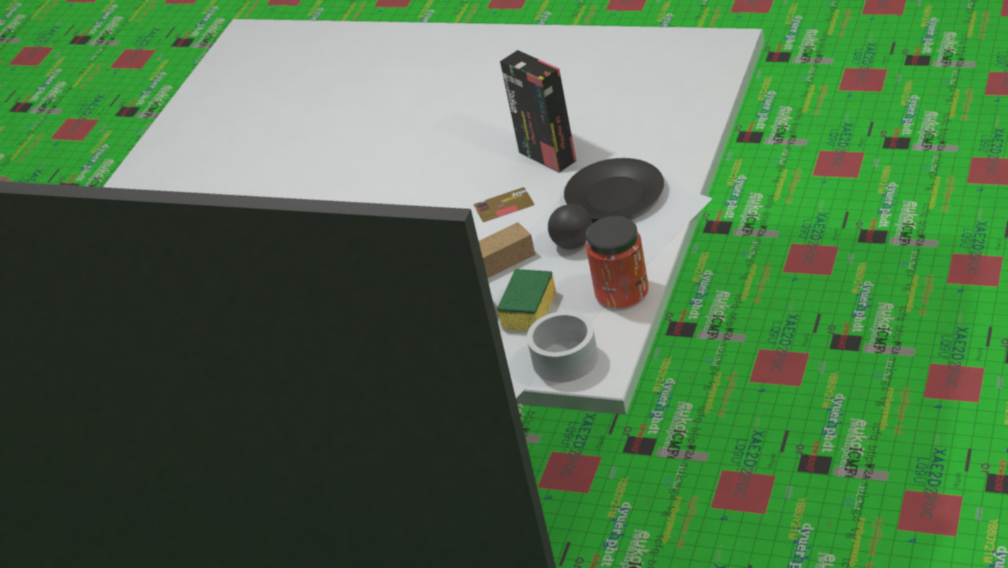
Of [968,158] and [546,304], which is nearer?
[546,304]

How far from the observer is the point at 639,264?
2419mm

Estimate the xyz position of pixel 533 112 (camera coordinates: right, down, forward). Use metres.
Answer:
(0.046, -0.265, 2.692)

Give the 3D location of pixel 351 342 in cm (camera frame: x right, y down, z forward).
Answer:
(-16.6, 6.4, 188.1)

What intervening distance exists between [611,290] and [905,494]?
88.3 centimetres

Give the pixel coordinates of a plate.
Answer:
[615,187]

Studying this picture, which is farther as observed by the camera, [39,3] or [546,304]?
[39,3]

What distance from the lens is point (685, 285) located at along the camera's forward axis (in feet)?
11.675

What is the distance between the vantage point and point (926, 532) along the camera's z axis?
9.683 feet

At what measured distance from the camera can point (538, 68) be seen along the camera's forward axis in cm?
264.8

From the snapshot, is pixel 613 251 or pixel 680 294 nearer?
pixel 613 251

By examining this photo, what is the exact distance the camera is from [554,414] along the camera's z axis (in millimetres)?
3336

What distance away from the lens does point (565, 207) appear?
254.9cm

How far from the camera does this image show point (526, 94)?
267.9 centimetres

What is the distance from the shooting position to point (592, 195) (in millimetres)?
2666

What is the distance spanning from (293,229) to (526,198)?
0.940 m

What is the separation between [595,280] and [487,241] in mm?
207

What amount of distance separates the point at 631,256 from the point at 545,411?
0.993 metres
